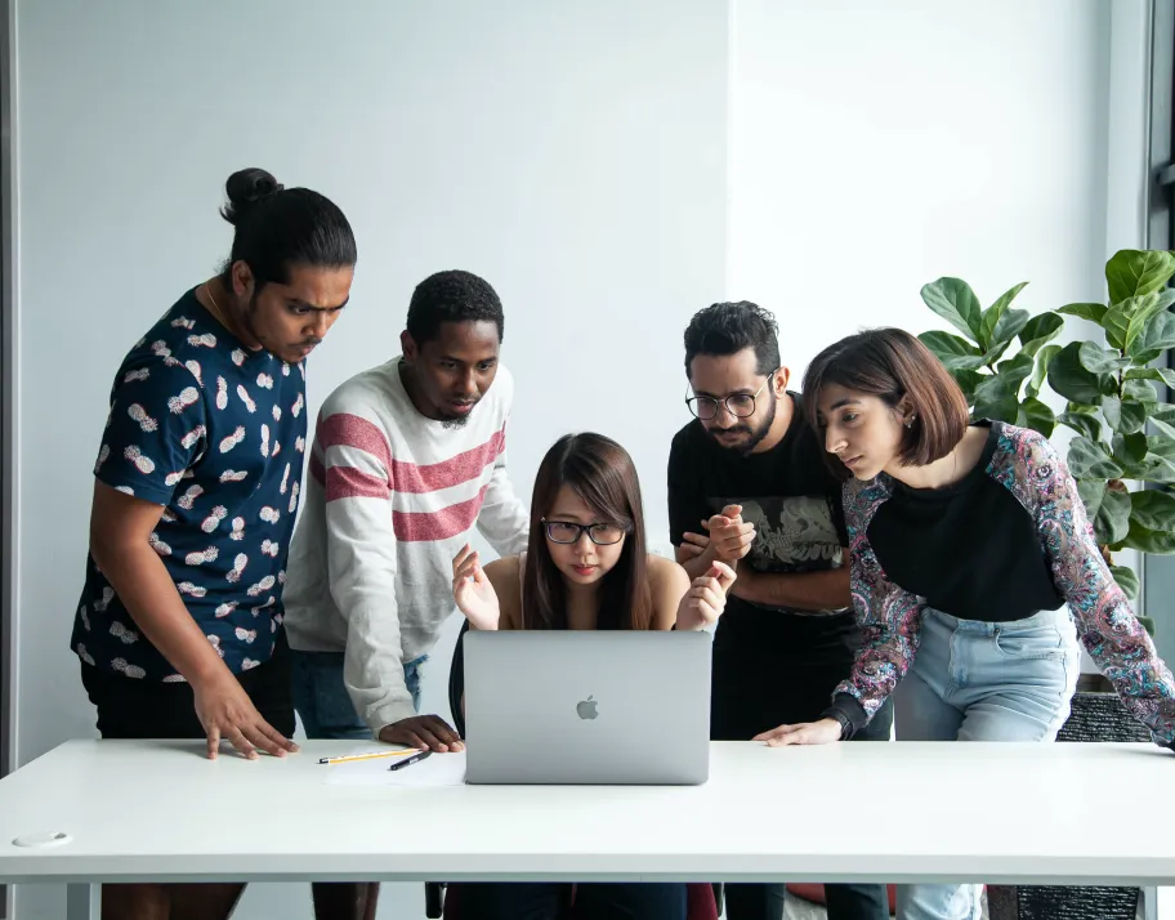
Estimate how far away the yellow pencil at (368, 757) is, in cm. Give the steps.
Opposite edges: (318, 762), (418, 751)
Real size across the line of sight ≈ 16.3 cm
Size in pixels = sqrt((418 - 318)^2 + (762 - 751)^2) = 101 px
Focal length ≈ 1100 px
Depth = focal length * real size / size in pixels = 1100 * 16.3 / 101 = 177.5 cm
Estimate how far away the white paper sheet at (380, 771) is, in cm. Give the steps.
Opposite edges: (328, 774), (464, 769)
Real size across the line of sight ≈ 21.0 cm
Size in pixels = sqrt((464 - 328)^2 + (774 - 769)^2) = 136 px
Depth = focal length * real size / size in pixels = 1100 * 21.0 / 136 = 169.9 cm
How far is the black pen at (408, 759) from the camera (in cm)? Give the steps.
Opposite edges: (389, 770), (430, 751)
Real size across the line of sight ≈ 7.2 cm
Size in pixels = sqrt((430 - 389)^2 + (770 - 751)^2) = 45 px
Depth = focal length * real size / size in pixels = 1100 * 7.2 / 45 = 176.0 cm
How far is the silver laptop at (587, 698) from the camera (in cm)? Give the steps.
Opposite edges: (464, 707), (709, 707)
Real size across the line of sight ≈ 34.0 cm
Size in pixels = 709 - 464 = 245 px
Depth = focal length * real size / size in pixels = 1100 * 34.0 / 245 = 152.7 cm
